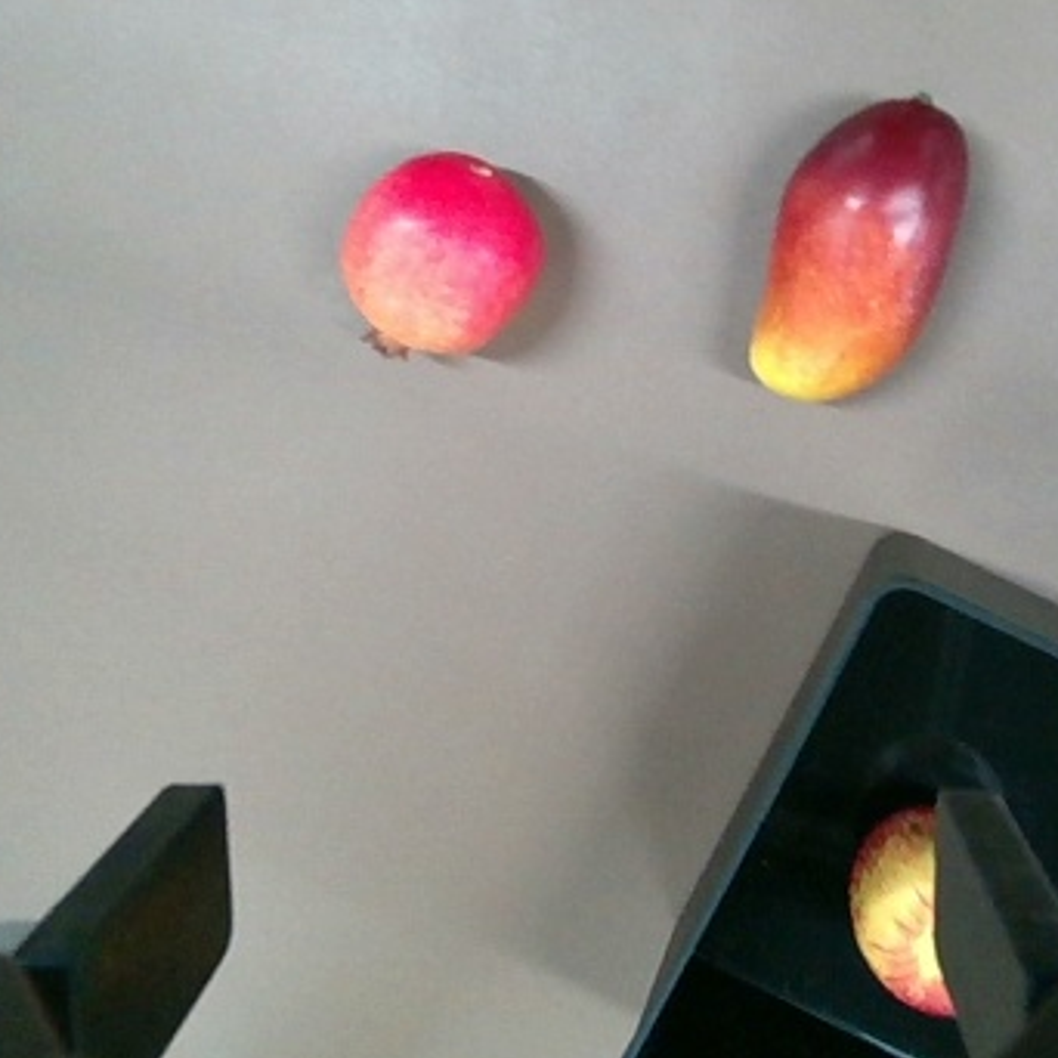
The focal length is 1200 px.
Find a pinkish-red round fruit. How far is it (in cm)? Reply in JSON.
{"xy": [443, 239], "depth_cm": 44.8}
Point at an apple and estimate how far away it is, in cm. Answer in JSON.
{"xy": [889, 889], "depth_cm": 46.7}
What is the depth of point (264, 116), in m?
0.52
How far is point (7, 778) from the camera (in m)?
0.60
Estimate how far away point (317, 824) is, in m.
0.57
